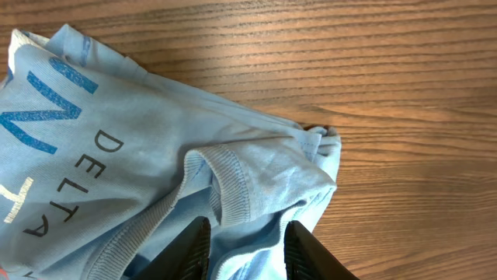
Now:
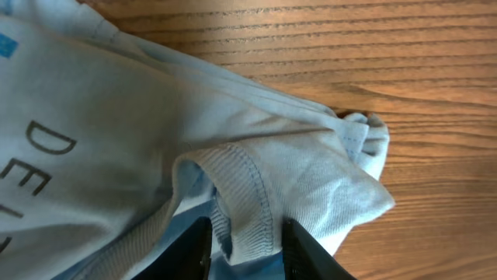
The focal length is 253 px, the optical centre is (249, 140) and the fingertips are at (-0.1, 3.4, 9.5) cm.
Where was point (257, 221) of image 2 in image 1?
[238, 195]
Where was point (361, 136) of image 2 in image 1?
[316, 142]
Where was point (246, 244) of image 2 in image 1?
[231, 212]
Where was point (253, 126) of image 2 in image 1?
[237, 134]
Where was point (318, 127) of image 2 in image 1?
[283, 135]
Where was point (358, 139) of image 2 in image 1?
[314, 144]
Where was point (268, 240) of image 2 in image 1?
[246, 209]
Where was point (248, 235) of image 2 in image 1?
[232, 205]
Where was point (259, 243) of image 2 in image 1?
[240, 211]
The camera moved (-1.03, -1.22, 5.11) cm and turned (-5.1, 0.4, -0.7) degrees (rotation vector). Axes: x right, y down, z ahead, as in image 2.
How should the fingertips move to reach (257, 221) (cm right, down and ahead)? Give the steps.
In image 1: (238, 195)
Lens distortion: small
Corrected for the turn = (238, 195) rotated by (5.1, -0.4, 0.7) degrees = (236, 172)
Disparity in y = 172 − 221 = -49 px
Pixels from centre = 172 − 140 = 32 px
Depth = (focal length × move down − pixels from centre × move ahead) / disparity = (253 × (-1.22) − 32 × 5.11) / (-49) = (-308.66 − 163.52) / (-49) = -472.18 / (-49) = 9.6 cm
Right of the camera = (x − centre x) × depth / focal length = (257 − 249) × 9.6 / 253 = 0.3 cm
Down from the camera = (y − centre y) × depth / focal length = (221 − 140) × 9.6 / 253 = 3.1 cm
Offset = (right, down, depth) − fingertips = (0.3, 3.1, 9.6) − (-0.1, 3.4, 9.5) = (0.4, -0.3, 0.1) cm
If I closed now, would that point be between the fingertips? yes
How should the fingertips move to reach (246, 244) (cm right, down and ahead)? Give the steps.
In image 1: (231, 212)
Lens distortion: small
Corrected for the turn = (231, 212) rotated by (5.1, -0.4, 0.7) degrees = (229, 188)
Disparity in y = 188 − 244 = -56 px
Pixels from centre = 188 − 140 = 48 px
Depth = (focal length × move down − pixels from centre × move ahead) / disparity = (253 × (-1.22) − 48 × 5.11) / (-56) = (-308.66 − 245.28) / (-56) = -553.94 / (-56) = 9.9 cm
Right of the camera = (x − centre x) × depth / focal length = (246 − 249) × 9.9 / 253 = -0.1 cm
Down from the camera = (y − centre y) × depth / focal length = (244 − 140) × 9.9 / 253 = 4.1 cm
Offset = (right, down, depth) − fingertips = (-0.1, 4.1, 9.9) − (-0.1, 3.4, 9.5) = (0.0, 0.7, 0.4) cm
If I closed now, would that point be between the fingertips? yes
